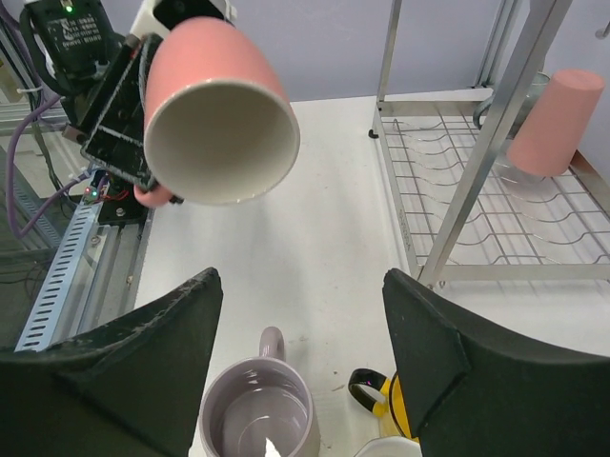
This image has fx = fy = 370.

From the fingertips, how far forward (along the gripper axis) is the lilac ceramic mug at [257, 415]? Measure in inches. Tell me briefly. Something like 0.4 inches.
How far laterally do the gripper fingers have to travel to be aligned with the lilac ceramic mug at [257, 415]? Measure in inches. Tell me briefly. It comes to 1.8 inches to the left.
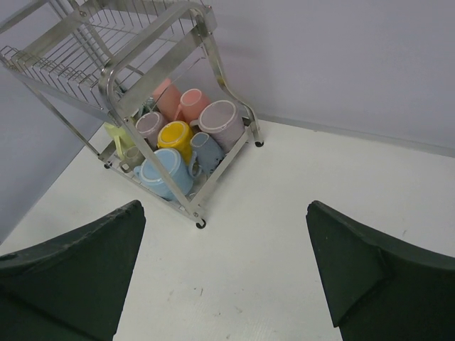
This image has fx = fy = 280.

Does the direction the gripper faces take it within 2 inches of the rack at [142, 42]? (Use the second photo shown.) no
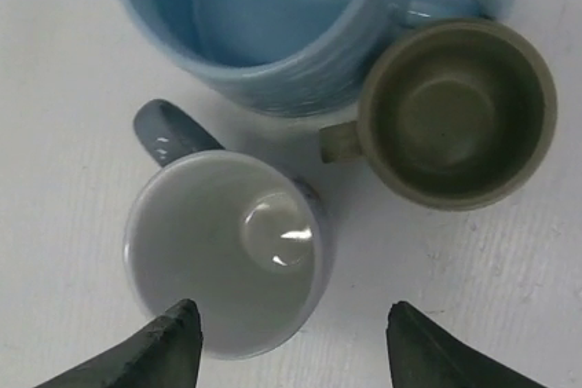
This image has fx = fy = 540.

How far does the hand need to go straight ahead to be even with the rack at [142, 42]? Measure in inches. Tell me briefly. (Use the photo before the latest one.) Approximately 10.0 inches.
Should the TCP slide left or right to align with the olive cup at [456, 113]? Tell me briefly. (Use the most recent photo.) Confirmed: right.
